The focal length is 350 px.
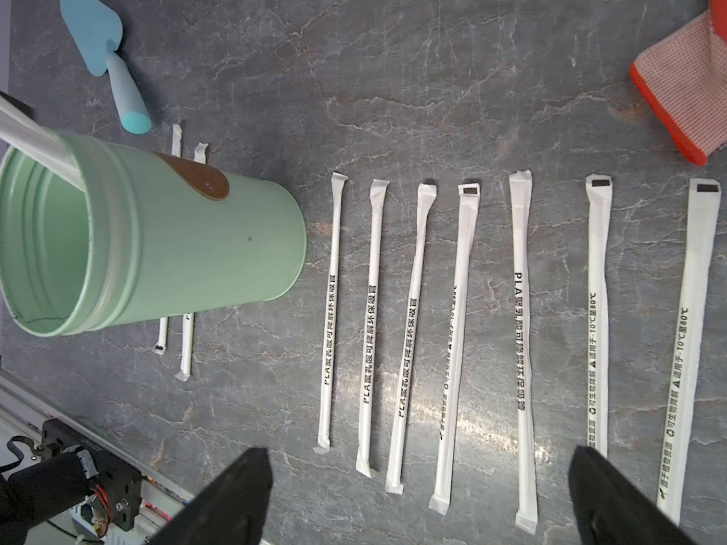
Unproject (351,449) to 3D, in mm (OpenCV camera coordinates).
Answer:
(-8, 143, 308)

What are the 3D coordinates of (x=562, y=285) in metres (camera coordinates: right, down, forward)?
(0.134, 0.008, 0.216)

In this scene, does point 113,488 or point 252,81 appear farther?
point 113,488

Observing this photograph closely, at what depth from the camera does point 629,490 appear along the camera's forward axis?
68 millimetres

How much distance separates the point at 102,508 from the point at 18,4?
24.85 inches

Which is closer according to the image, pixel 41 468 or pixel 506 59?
pixel 506 59

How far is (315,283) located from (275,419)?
0.132 meters

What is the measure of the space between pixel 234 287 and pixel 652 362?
0.291 m

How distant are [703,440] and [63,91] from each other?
733 millimetres

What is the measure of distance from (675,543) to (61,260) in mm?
323

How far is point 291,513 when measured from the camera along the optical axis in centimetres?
34.7

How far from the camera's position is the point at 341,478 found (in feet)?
1.034

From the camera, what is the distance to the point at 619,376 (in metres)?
0.201

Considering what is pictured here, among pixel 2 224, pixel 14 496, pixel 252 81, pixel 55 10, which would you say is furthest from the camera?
pixel 55 10

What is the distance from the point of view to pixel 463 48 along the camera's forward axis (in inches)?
9.61

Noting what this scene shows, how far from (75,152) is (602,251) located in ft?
0.962

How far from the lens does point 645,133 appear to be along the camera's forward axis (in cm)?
18.9

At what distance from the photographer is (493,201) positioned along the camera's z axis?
23.8cm

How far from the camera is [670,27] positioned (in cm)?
18.1

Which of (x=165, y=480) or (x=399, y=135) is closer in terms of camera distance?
(x=399, y=135)

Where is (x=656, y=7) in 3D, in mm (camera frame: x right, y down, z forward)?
(175, -148, 184)

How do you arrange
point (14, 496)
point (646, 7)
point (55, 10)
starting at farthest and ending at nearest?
point (55, 10) > point (14, 496) > point (646, 7)

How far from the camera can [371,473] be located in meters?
0.295
